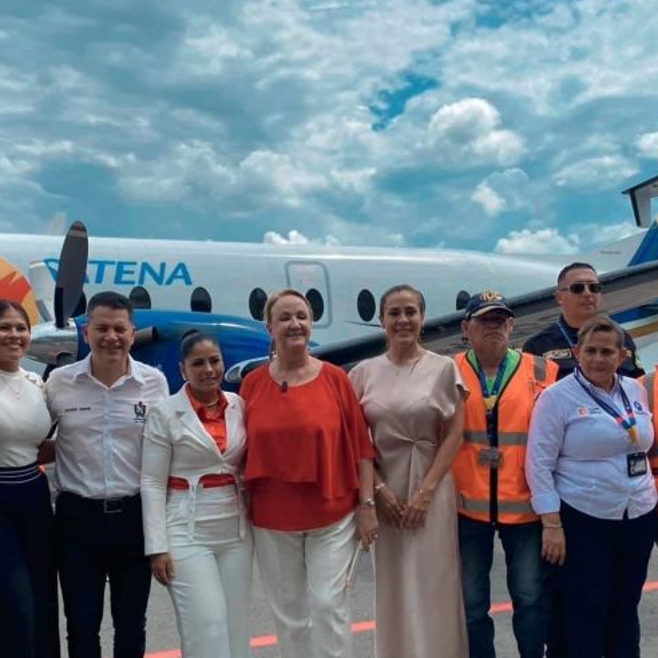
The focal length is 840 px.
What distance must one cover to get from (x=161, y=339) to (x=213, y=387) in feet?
14.6

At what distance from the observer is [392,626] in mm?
3495

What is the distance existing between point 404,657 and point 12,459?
5.84ft

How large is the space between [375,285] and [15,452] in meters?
9.66

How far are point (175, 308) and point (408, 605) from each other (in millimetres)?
7935

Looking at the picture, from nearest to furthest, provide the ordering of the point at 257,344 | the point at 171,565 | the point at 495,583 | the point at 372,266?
the point at 171,565, the point at 495,583, the point at 257,344, the point at 372,266

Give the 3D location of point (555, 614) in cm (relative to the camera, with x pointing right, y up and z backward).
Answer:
(107, -135, -388)

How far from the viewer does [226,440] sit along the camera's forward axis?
3.38 m

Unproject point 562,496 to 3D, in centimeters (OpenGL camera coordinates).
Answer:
(97, -70, -342)

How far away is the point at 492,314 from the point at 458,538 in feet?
3.20

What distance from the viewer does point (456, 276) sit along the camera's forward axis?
13658 mm

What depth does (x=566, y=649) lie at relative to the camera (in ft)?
12.8

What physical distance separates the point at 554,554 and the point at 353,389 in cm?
106

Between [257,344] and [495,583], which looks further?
[257,344]

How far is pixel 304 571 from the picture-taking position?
3419mm

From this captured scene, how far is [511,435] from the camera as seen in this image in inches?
140

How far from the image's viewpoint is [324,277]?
12.2m

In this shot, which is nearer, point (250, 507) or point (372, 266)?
point (250, 507)

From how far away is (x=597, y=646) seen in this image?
3403 millimetres

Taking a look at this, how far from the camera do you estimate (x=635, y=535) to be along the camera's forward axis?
3423mm

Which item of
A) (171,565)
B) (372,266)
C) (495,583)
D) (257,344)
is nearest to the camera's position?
(171,565)

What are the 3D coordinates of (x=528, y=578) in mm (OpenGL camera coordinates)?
(855, -1066, -3514)
